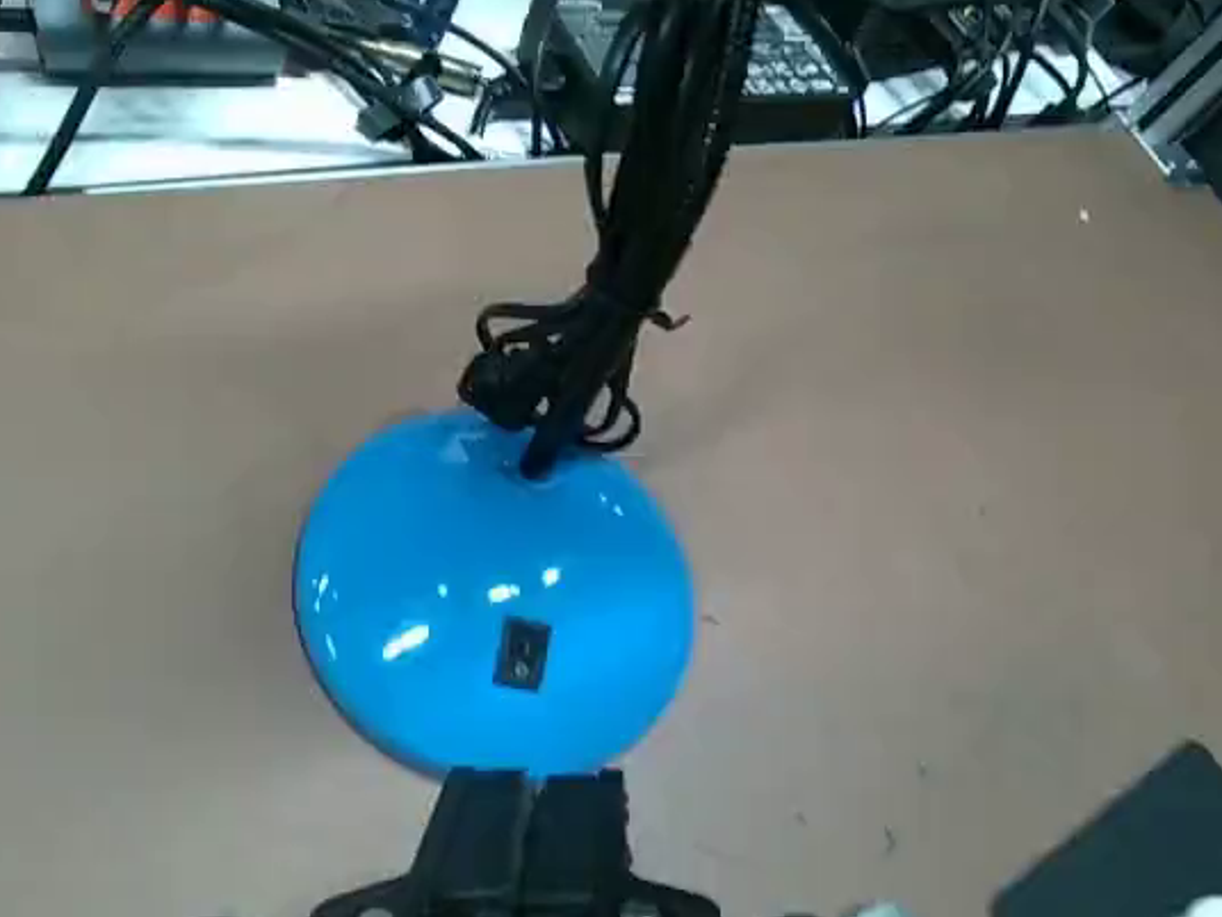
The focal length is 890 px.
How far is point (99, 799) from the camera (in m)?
0.24
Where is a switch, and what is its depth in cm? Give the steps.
Position in the image: (518, 655)
Edges: (516, 686), (528, 621)
Apparent span = √((528 - 516)² + (686 - 621)²) = 66 px
Real span ≈ 2.0 cm
Depth = focal length · real span / apparent span = 890 · 2.0 / 66 = 27.0 cm
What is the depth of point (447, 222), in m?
0.38
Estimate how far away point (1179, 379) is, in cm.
53.7
